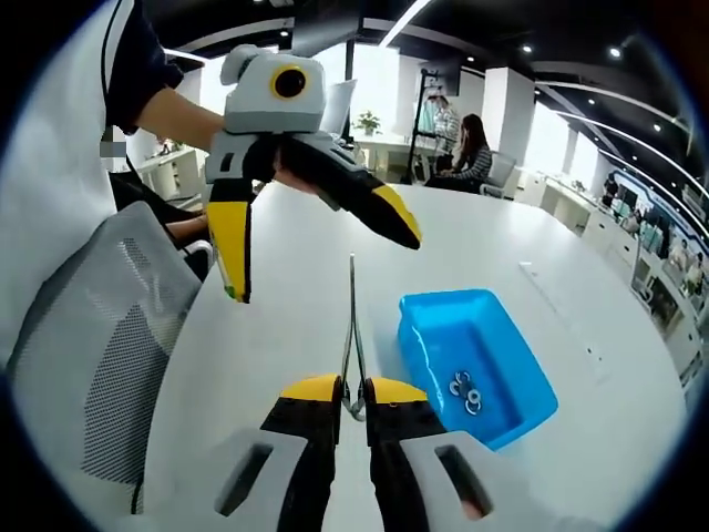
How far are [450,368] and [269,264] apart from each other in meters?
0.286

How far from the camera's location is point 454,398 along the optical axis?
19.0 centimetres

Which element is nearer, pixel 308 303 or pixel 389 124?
pixel 308 303

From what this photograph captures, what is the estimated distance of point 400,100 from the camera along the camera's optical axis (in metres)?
3.191

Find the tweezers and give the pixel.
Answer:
(351, 316)

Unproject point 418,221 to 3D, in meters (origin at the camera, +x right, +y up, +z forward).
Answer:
(0.139, 0.111, 0.503)

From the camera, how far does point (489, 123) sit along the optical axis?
3020 mm

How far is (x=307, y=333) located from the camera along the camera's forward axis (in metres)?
0.250

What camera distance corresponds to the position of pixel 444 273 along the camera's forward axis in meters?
0.356

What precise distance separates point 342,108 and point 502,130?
371.9 cm

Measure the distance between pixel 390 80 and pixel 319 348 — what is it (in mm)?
4360

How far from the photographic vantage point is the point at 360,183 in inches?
5.95

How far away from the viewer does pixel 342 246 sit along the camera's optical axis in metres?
0.396

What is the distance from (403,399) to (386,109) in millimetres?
4295

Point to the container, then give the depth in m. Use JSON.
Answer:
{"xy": [475, 350], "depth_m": 0.237}

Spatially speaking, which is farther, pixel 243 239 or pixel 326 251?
pixel 326 251

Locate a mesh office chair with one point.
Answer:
(100, 333)

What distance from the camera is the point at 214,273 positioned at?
315 mm

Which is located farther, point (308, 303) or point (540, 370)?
point (308, 303)

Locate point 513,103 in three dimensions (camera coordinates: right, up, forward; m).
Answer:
(2.630, 2.792, 2.473)
